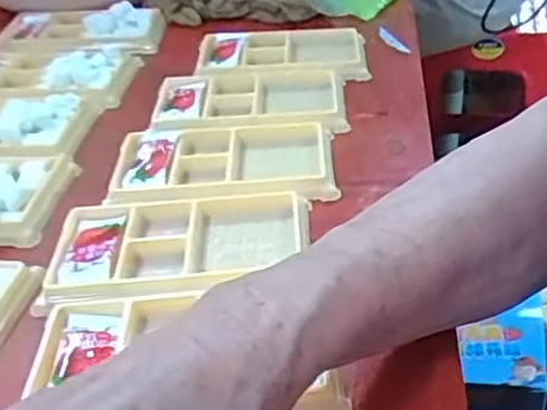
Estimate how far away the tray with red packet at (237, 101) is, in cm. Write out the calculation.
Endpoints: (157, 98), (344, 103)
True span ≈ 13.4 cm
Span in the image = √((344 − 157)² + (103 − 98)²) = 187 px
Focal length ≈ 670 px
Depth = focal length × true span / span in the image = 670 × 13.4 / 187 = 48.0 cm
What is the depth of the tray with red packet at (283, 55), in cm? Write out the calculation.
Endpoints: (199, 47), (365, 54)
True span ≈ 13.5 cm
Span in the image = √((365 − 199)² + (54 − 47)²) = 166 px
Depth = focal length × true span / span in the image = 670 × 13.5 / 166 = 54.5 cm
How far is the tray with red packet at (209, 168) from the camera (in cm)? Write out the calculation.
Endpoints: (115, 165), (333, 161)
True span ≈ 13.4 cm
Span in the image = √((333 − 115)² + (165 − 161)²) = 218 px
Depth = focal length × true span / span in the image = 670 × 13.4 / 218 = 41.2 cm
